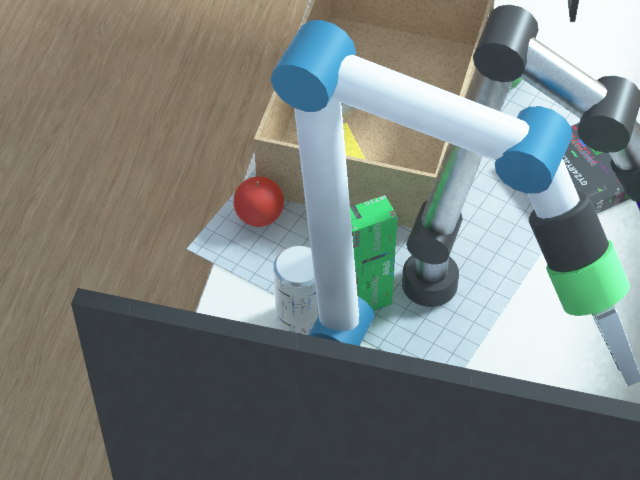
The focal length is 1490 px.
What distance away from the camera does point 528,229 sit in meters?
2.099

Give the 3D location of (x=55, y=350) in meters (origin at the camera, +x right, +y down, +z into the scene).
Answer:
(-0.538, 0.225, 3.026)

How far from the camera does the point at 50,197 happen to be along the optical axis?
10.728 feet

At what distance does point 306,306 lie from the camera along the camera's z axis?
1.932 metres

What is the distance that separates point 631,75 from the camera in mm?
2283

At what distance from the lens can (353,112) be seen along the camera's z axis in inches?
87.86

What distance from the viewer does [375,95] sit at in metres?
1.495

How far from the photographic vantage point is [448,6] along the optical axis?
226.8 centimetres

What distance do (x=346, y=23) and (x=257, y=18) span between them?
1.290m

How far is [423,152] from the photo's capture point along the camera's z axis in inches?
85.95

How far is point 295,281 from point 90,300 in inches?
17.17

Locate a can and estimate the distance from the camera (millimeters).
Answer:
[295,290], 1901 millimeters

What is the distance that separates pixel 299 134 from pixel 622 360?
17.03 inches

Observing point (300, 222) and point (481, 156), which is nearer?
point (481, 156)

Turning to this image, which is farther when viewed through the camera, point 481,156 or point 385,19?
point 385,19

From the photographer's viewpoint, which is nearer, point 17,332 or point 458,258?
point 458,258

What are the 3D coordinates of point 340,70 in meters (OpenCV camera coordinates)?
(0.020, -0.169, 1.481)

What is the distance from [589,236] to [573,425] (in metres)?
0.225
